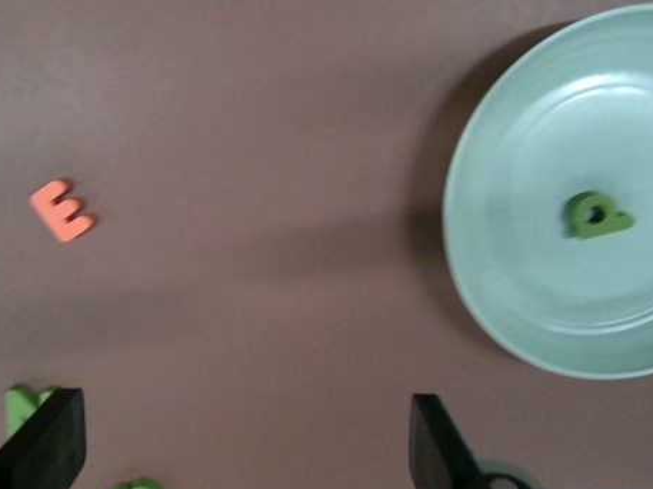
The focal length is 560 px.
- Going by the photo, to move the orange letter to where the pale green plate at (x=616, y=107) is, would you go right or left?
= right
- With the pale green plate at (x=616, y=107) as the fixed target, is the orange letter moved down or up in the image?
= up
